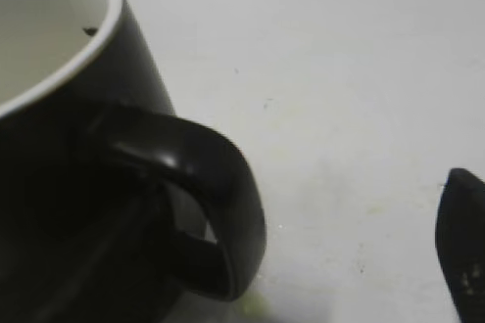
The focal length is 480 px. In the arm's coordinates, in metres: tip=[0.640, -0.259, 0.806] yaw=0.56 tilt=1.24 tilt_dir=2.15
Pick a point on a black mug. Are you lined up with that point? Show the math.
Black mug: pixel (66, 141)
Spot straight below the gripper: (314, 283)
Offset right in the picture ≈ -0.044 m
Offset up in the picture ≈ -0.006 m, ignoring height (the point only appears above the landing spot because of the viewpoint)
Picture right, in the arm's axes = (cos(yaw), sin(yaw)) = (cos(0.56), sin(0.56)) = (0.847, 0.531)
Picture up, in the arm's axes = (-sin(yaw), cos(yaw)) = (-0.531, 0.847)
Move = offset right × picture right + offset up × picture up = -0.044 × (0.847, 0.531) + (-0.006) × (-0.531, 0.847) = (-0.034, -0.028) m
Target = tip + move = (0.640, -0.259) + (-0.034, -0.028) = (0.606, -0.287) m
Length of the move = √((-0.034)² + (-0.028)²) = 0.044 m
Lined up (within 0.02 m)? 0.044 ≥ 0.02, so no
